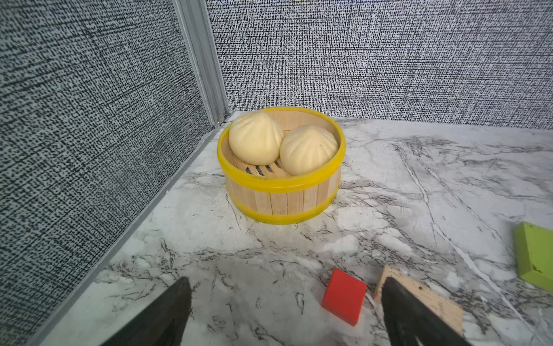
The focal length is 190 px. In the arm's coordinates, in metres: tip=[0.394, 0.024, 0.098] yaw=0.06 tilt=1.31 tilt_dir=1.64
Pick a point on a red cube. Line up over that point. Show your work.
Red cube: pixel (344, 296)
Going straight down, the gripper lands at: (287, 338)
Gap right in the image ≈ 0.049 m
Gap up in the image ≈ 0.023 m
Image right, in the arm's axes = (cos(yaw), sin(yaw)) = (cos(0.06), sin(0.06)) = (0.998, 0.060)
Image up, in the arm's axes = (-sin(yaw), cos(yaw)) = (-0.060, 0.998)
Move = gap right × image right + gap up × image up = 0.049 × (0.998, 0.060) + 0.023 × (-0.060, 0.998) = (0.048, 0.026) m
Target = tip + move = (0.394, 0.024) + (0.048, 0.026) = (0.442, 0.050) m
Distance to move = √(0.048² + 0.026²) = 0.055 m
Lined up before moving (within 0.02 m)? 0.055 ≥ 0.02, so no
